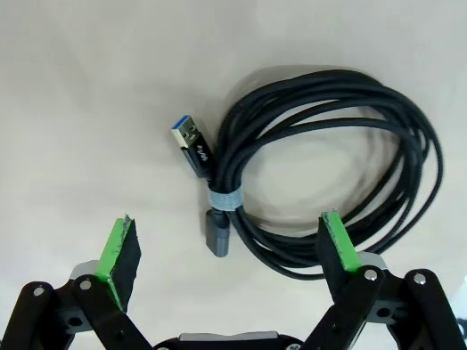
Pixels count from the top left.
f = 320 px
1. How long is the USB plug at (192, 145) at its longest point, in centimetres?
3.1 centimetres
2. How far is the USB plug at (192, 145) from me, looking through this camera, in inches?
6.4 inches
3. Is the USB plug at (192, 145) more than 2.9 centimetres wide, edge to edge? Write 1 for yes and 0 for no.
0
